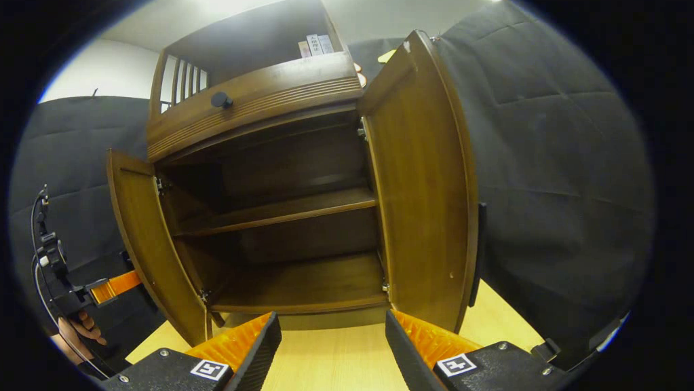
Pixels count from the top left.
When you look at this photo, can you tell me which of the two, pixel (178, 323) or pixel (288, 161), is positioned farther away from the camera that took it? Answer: pixel (288, 161)
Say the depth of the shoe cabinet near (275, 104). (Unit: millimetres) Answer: 361
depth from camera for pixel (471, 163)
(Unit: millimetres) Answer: 141
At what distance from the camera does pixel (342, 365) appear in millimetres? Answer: 324
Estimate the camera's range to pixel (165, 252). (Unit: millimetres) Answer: 379
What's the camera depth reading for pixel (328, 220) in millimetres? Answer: 729
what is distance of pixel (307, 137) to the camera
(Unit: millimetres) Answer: 678
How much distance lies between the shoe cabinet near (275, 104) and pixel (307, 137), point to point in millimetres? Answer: 318
